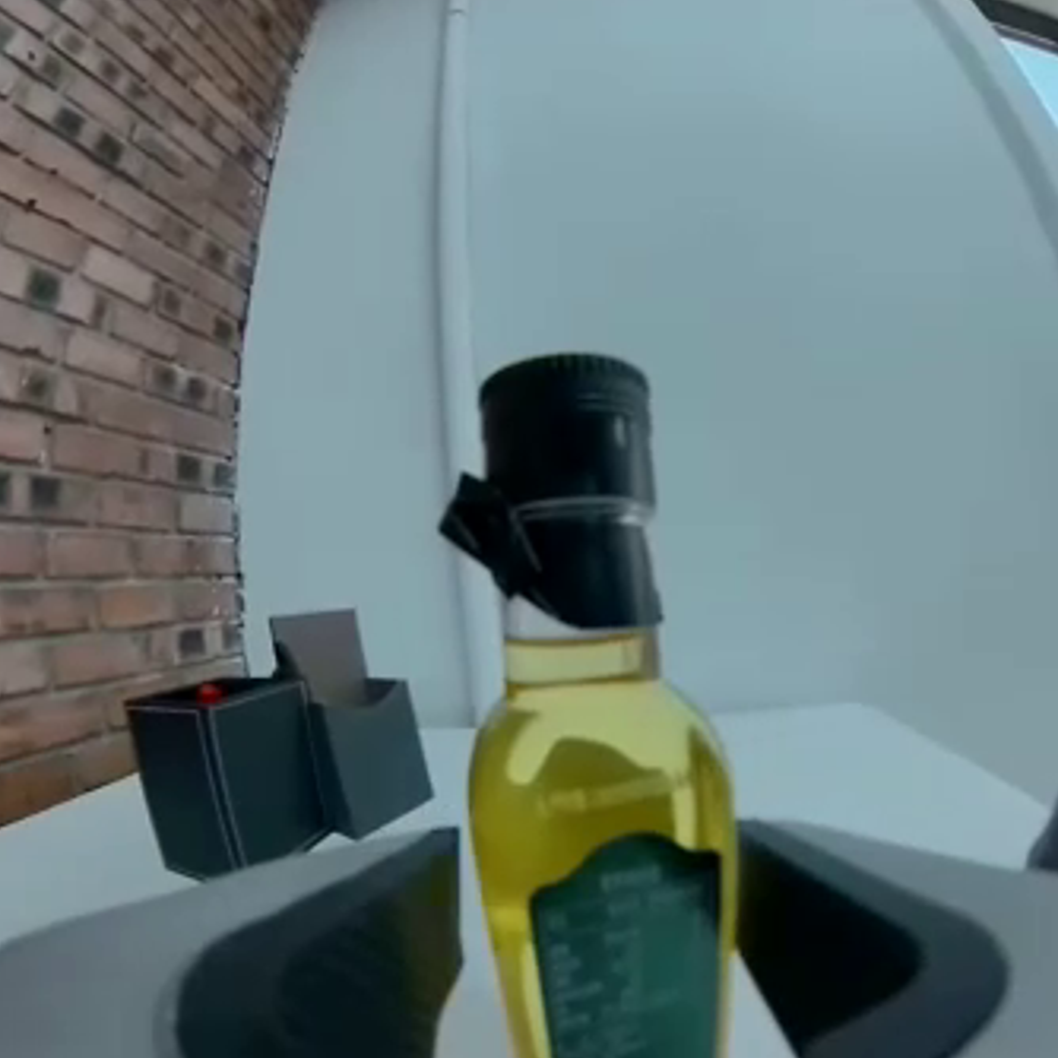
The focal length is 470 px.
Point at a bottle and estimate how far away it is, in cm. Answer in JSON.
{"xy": [597, 790], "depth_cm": 7.3}
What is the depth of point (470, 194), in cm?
55.7
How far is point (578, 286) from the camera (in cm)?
53.9
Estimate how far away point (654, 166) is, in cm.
51.3
